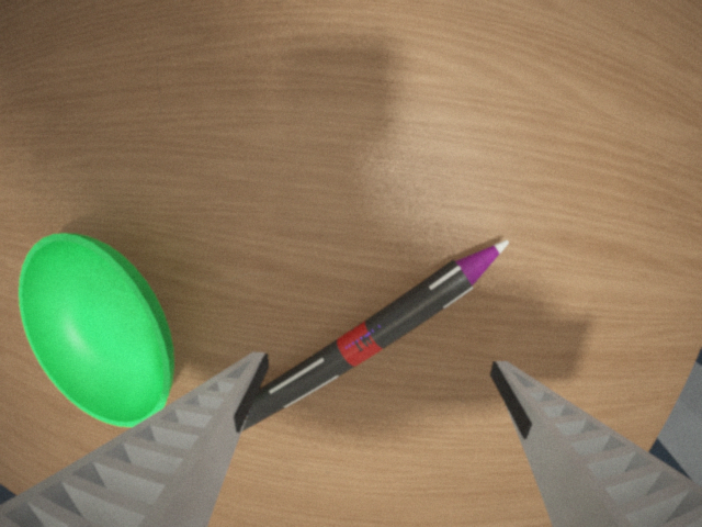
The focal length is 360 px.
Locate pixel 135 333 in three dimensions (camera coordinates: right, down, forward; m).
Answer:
(-0.100, 0.032, 0.144)

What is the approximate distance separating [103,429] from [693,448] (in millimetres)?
1283

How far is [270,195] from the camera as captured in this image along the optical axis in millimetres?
129

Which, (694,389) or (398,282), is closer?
(398,282)

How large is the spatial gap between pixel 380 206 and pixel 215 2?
4.16 inches

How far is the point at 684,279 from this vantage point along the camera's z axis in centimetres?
12.9

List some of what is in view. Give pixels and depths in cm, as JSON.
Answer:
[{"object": "marker", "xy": [373, 334], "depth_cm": 12.8}, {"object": "bowl", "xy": [97, 328], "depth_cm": 14.6}]

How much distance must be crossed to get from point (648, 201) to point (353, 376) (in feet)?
0.506

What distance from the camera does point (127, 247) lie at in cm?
13.7

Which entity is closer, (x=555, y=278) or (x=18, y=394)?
(x=555, y=278)

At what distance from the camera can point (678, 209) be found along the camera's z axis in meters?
0.120

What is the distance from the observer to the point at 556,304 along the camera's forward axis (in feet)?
0.444

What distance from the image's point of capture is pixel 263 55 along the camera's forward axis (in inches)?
4.52

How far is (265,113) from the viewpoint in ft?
0.396

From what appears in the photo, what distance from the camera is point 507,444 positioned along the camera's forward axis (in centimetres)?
15.7

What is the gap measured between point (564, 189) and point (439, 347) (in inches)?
3.23

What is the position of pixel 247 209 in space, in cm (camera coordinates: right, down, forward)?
(-3.9, -2.0, 13.1)

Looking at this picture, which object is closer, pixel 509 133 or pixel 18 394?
pixel 509 133
